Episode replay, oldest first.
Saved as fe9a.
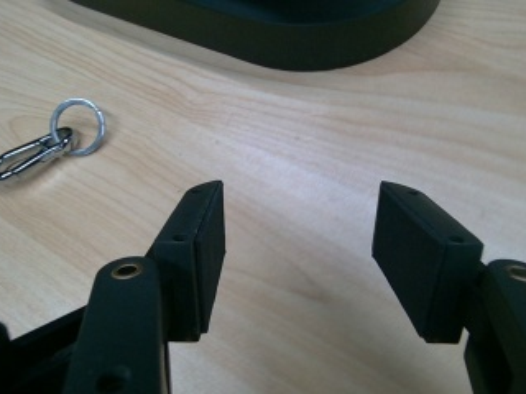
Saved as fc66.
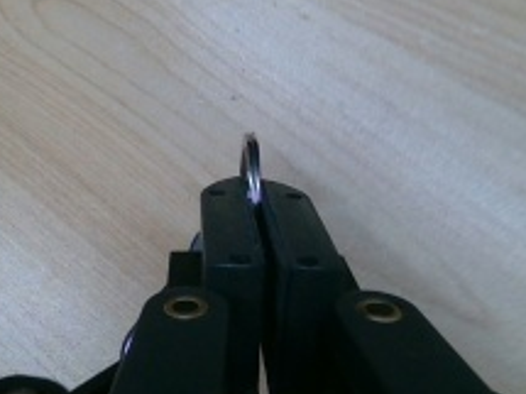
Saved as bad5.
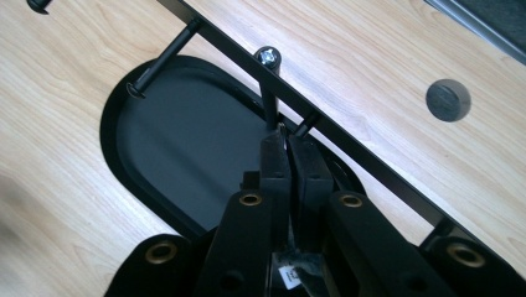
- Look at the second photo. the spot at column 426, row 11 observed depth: 15 cm.
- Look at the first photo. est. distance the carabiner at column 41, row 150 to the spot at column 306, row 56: 14 cm.
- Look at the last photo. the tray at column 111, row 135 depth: 30 cm.
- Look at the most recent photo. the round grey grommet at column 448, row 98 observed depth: 30 cm.
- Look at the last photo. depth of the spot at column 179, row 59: 30 cm.
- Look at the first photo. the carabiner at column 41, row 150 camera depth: 18 cm.
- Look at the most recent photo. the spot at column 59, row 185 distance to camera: 30 cm.
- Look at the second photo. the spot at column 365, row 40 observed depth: 15 cm.
